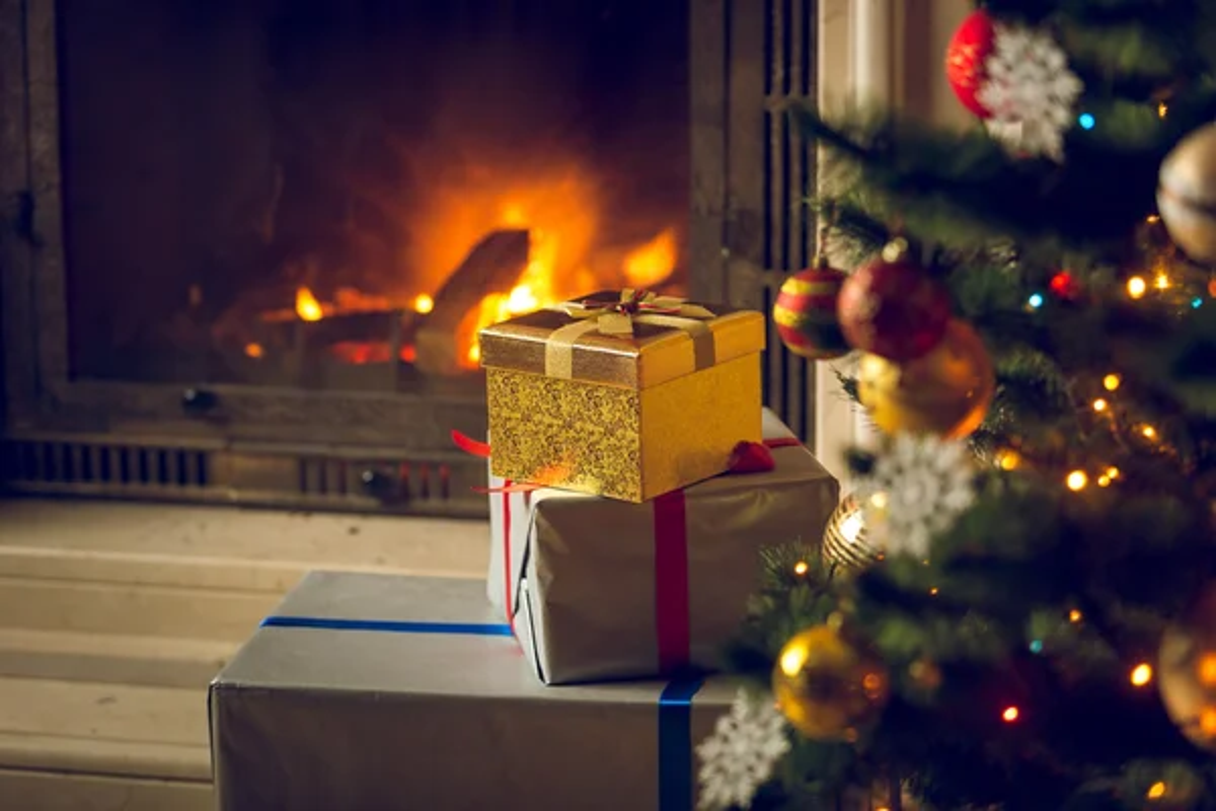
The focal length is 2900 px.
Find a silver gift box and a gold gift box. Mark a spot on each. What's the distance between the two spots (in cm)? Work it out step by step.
Silver gift box: at (645, 564), depth ≈ 150.0 cm
Gold gift box: at (623, 394), depth ≈ 147.8 cm
Gap in the image plane ≈ 8.9 cm
Depth gap = 150.0 − 147.8 = 2.2 cm
Total distance = √(gap in the image plane² + depth gap²) = √(8.9² + 2.2²) = 9.2 cm
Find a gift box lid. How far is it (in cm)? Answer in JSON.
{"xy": [623, 339], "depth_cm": 148.1}
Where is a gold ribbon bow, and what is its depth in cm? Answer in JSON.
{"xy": [625, 325], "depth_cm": 149.3}
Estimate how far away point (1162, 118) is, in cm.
117.8
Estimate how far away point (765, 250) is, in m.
1.947
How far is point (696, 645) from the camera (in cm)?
151.3
